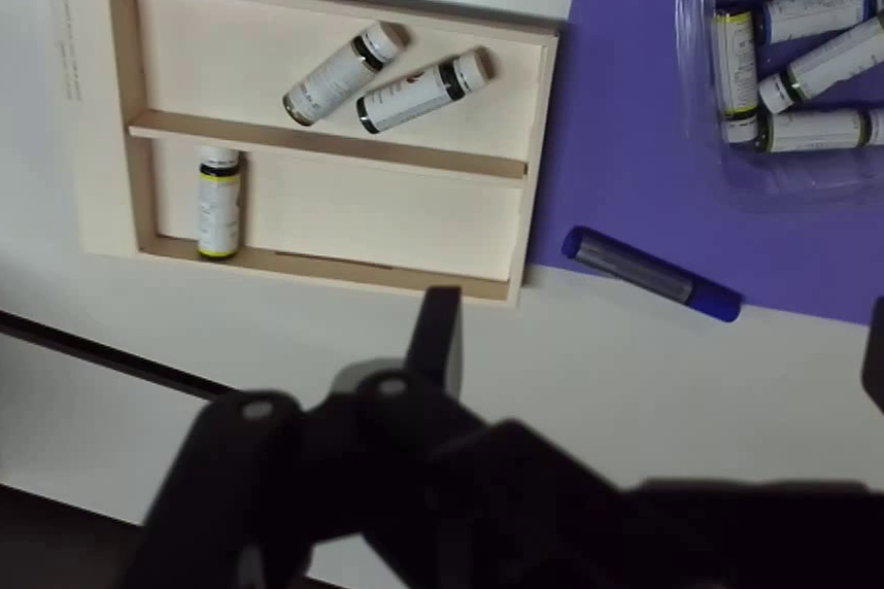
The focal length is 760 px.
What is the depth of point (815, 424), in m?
0.569
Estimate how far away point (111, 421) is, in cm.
58.5
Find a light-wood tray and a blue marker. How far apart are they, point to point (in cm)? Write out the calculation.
Light-wood tray: at (86, 115), depth ≈ 45.3 cm
Blue marker: at (637, 267), depth ≈ 49.6 cm
Offset across the image ≈ 34.9 cm
Depth offset = 49.6 - 45.3 = 4.3 cm
Straight-line distance = √(offset across the image² + depth offset²) = √(34.9² + 4.3²) = 35.2 cm
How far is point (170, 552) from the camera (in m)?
0.082
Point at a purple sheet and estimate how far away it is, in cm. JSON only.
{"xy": [625, 65], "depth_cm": 45.5}
